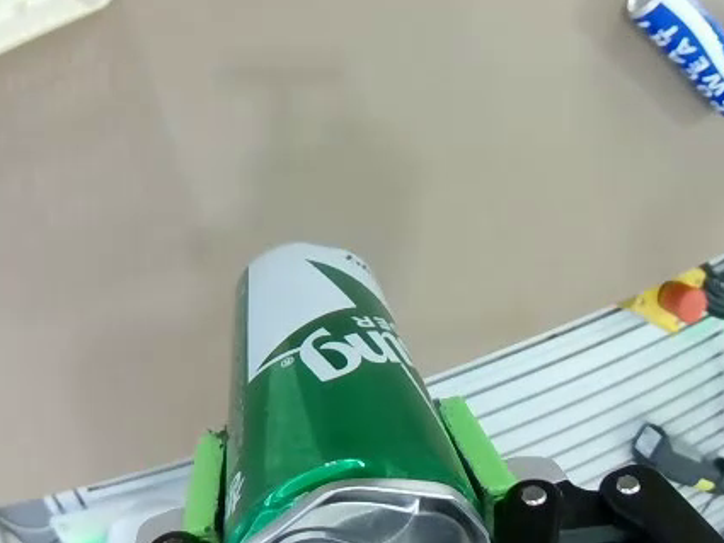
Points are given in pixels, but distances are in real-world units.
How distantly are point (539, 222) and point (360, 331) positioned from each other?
1.292 feet

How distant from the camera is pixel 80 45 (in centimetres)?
40.4

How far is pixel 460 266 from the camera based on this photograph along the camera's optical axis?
502mm

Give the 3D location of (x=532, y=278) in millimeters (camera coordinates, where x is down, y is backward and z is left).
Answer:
(6, -516, -147)

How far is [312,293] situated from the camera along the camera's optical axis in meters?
0.162

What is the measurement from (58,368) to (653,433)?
0.714 metres

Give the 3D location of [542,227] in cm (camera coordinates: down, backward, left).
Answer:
(-3.7, -50.6, -15.3)

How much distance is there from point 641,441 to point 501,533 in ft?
2.514

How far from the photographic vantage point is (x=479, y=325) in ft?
1.706

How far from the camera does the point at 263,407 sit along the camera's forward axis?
0.394 feet

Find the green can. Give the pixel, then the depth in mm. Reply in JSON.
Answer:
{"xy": [333, 414], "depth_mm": 110}

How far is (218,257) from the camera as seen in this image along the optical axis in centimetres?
46.6

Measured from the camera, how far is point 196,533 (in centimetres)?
10.0

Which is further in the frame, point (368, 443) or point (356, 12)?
point (356, 12)

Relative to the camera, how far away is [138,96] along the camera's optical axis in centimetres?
42.4

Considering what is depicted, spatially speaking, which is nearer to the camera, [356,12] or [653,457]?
[356,12]

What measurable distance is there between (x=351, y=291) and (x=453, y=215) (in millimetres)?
337

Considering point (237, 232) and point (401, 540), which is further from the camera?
point (237, 232)
